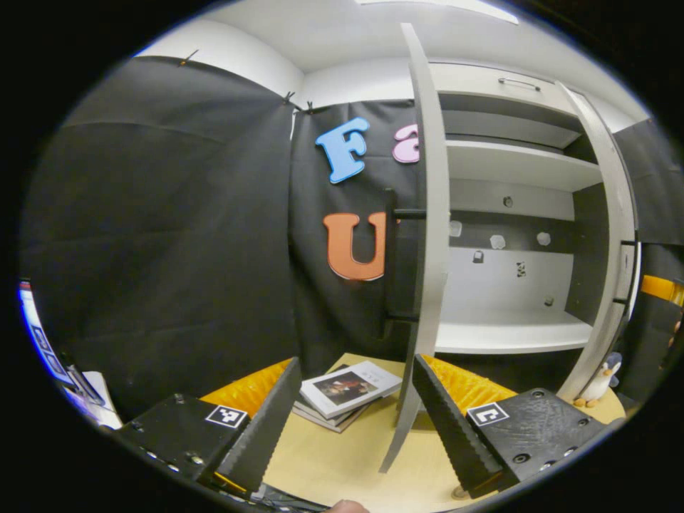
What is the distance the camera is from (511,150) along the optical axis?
30.7 centimetres

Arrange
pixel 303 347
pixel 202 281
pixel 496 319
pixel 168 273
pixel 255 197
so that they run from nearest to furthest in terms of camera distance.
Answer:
pixel 496 319
pixel 168 273
pixel 202 281
pixel 255 197
pixel 303 347

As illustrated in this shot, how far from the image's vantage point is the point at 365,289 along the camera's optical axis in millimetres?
935

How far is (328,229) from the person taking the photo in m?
0.969

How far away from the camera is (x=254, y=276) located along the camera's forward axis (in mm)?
836

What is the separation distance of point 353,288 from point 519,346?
0.713 meters

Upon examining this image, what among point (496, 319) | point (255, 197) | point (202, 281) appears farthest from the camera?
point (255, 197)

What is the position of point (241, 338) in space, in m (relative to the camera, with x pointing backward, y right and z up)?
(-0.775, -0.399, -0.355)

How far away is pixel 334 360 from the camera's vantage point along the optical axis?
3.367 ft

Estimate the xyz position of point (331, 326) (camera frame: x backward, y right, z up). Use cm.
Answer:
(-101.4, -5.2, -37.0)

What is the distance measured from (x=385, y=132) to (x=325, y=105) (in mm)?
391

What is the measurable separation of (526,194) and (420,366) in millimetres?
659

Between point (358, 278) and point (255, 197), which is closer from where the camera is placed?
point (255, 197)

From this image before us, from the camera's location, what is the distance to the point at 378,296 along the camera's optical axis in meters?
0.916

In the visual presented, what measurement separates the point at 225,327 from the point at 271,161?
0.767 m

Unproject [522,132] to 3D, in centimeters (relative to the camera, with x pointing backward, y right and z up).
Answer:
(-38.8, 49.1, 40.4)

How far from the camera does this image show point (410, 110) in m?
0.790

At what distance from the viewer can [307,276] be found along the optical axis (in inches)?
40.51

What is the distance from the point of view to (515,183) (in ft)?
1.578

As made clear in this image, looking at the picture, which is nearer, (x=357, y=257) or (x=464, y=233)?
(x=464, y=233)

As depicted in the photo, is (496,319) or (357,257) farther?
(357,257)

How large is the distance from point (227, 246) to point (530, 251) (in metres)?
0.971

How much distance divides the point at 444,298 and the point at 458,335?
21.9 cm
